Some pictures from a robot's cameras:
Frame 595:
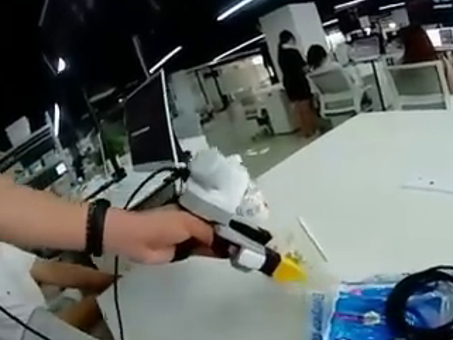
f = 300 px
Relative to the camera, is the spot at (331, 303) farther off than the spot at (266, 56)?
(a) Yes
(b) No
b
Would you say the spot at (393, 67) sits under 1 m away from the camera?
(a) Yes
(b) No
b
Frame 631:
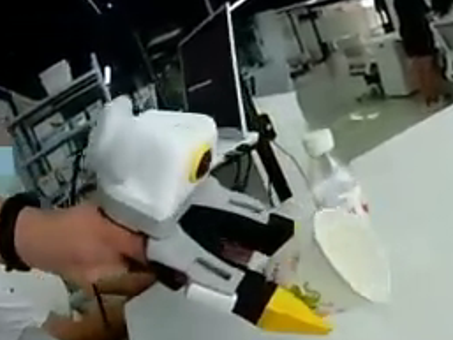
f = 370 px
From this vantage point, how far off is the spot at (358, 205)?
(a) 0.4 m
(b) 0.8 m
a
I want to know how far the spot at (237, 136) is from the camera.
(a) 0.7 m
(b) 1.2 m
a
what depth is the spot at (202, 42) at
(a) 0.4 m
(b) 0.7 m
b
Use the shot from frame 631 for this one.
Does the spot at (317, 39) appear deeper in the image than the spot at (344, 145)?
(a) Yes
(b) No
a
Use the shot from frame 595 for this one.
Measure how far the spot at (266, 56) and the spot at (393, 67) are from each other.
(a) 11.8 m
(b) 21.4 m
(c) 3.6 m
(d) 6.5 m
c
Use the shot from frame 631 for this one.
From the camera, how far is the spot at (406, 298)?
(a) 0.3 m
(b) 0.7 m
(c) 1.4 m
a
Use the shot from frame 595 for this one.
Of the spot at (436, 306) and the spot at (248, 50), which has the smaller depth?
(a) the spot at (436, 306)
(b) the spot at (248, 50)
a
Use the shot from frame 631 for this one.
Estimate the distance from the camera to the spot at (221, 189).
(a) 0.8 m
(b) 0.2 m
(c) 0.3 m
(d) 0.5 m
c
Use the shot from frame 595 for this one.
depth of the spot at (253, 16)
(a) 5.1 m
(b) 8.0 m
a
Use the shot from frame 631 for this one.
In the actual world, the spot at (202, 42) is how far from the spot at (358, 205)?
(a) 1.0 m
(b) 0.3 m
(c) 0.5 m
c
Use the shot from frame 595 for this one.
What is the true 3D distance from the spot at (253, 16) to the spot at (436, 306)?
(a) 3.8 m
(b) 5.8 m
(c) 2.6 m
b
